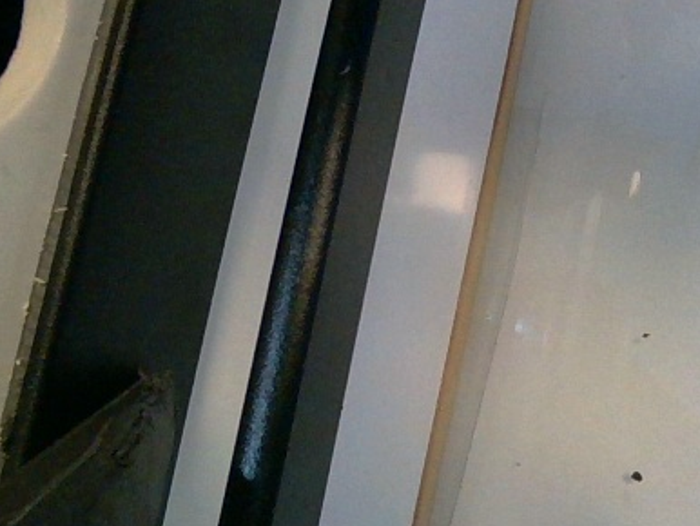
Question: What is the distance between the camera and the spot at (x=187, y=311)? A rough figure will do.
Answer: 0.11 metres

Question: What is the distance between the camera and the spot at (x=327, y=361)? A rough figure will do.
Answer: 0.09 metres

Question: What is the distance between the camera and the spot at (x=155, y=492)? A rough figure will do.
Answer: 0.10 metres

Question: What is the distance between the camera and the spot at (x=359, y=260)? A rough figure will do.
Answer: 0.09 metres

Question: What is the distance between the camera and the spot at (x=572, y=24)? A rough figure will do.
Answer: 0.26 metres

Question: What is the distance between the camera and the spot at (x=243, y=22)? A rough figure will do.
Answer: 0.11 metres

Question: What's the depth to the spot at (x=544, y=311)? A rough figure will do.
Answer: 0.25 metres

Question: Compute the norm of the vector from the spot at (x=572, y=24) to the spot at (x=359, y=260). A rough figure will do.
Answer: 0.20 metres

